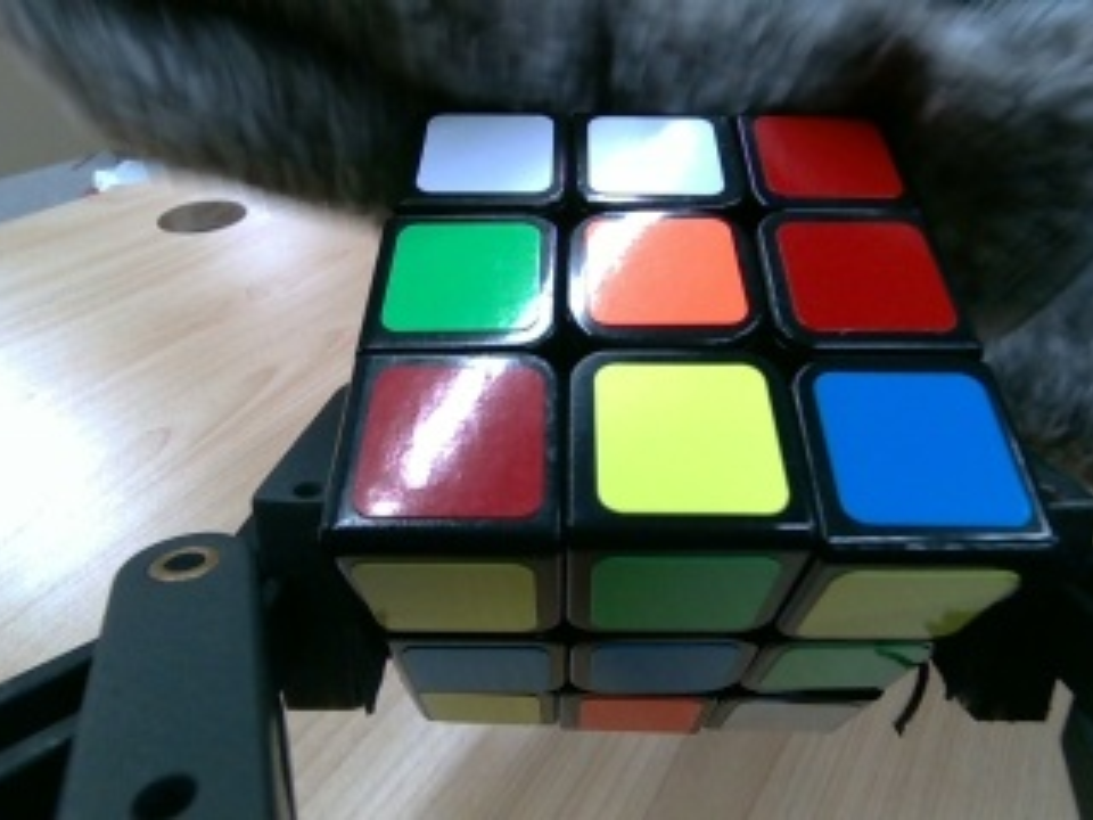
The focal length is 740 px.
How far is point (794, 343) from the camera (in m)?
0.073
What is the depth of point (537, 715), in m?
0.099
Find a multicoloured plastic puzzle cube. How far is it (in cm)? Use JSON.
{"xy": [684, 503], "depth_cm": 6.3}
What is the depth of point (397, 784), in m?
0.171
